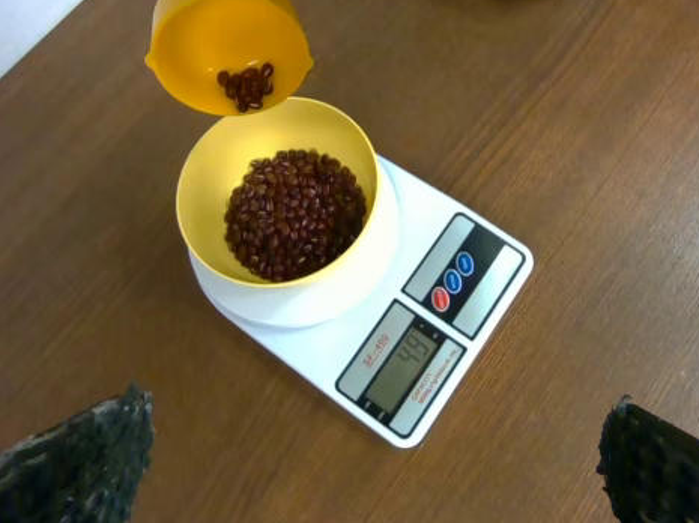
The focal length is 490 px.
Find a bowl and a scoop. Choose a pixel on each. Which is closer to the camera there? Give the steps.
Bowl: at (352, 275), depth ≈ 30.4 cm
Scoop: at (227, 50), depth ≈ 20.3 cm
Comparison: 20.3 < 30.4
Closer to the camera: scoop
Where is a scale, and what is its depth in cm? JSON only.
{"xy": [501, 307], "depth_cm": 31.6}
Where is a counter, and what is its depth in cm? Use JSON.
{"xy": [684, 161], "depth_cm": 35.0}
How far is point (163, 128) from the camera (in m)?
0.405
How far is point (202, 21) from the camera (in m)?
0.193
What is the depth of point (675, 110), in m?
0.364
